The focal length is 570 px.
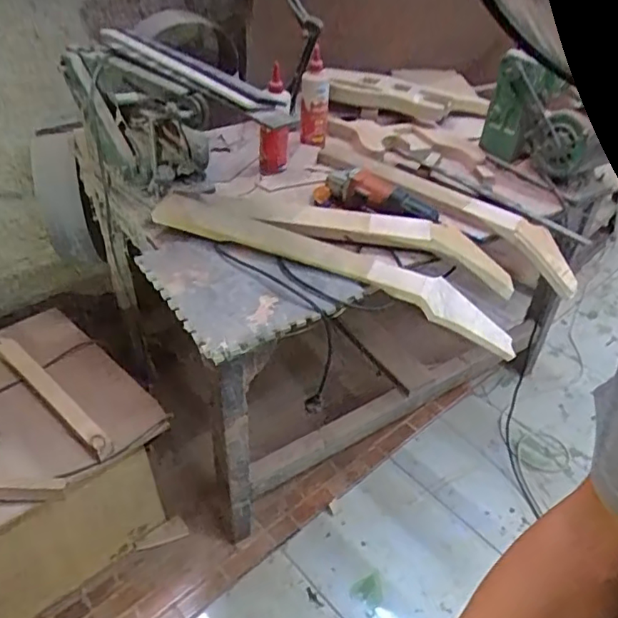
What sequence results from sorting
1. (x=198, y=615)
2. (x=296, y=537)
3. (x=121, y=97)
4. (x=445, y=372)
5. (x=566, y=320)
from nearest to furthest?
(x=121, y=97), (x=198, y=615), (x=296, y=537), (x=445, y=372), (x=566, y=320)

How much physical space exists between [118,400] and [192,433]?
1.199 ft

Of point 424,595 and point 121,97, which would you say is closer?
point 121,97

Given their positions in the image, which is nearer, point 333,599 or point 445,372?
point 333,599

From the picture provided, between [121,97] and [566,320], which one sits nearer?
[121,97]

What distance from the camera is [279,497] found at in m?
1.42

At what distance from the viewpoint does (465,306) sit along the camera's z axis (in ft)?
3.20

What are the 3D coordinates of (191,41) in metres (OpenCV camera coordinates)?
(-0.296, -0.675, 1.435)

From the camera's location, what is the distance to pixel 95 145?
1.16m

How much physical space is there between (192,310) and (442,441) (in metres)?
1.00

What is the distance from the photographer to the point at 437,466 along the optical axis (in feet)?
5.10

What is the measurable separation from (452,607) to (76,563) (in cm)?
82.0

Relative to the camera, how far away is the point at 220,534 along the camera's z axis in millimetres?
1354

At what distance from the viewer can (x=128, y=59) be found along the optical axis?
102.3 cm

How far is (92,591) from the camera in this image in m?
1.22

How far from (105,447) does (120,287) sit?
537mm

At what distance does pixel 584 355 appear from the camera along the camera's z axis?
1.94 m

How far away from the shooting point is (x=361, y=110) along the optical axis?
4.897 ft

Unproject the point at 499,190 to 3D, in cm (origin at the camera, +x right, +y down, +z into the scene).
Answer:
(42.8, -26.5, 127.3)

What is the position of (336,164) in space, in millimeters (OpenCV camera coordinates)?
(67, -351, 1382)

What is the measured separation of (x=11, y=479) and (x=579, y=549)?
94.5 centimetres

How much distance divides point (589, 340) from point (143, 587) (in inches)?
63.72

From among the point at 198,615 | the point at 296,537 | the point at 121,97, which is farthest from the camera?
the point at 296,537
